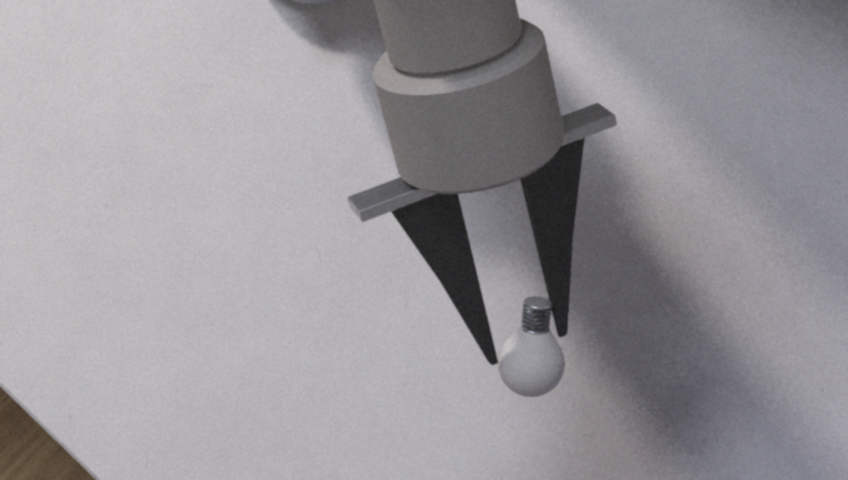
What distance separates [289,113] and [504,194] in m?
0.144

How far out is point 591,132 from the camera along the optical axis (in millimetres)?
742

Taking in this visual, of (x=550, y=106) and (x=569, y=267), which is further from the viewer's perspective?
(x=569, y=267)

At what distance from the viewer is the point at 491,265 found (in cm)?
101.8

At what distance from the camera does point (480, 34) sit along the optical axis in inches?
26.83

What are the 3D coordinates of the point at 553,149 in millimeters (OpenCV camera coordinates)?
(56, -39, 713)

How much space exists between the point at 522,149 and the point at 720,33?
392mm

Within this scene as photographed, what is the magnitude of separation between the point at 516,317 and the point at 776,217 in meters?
0.174

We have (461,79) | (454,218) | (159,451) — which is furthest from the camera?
(159,451)

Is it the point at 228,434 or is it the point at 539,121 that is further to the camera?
the point at 228,434

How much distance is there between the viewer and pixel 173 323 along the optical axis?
1.009 meters

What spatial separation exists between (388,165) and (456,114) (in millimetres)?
346

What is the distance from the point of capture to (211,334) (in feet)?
3.306

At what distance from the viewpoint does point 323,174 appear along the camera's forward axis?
1029mm

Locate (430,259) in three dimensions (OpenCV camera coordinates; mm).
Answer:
(3, 9, 742)

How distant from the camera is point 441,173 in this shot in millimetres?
703

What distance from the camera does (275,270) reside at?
3.334 ft
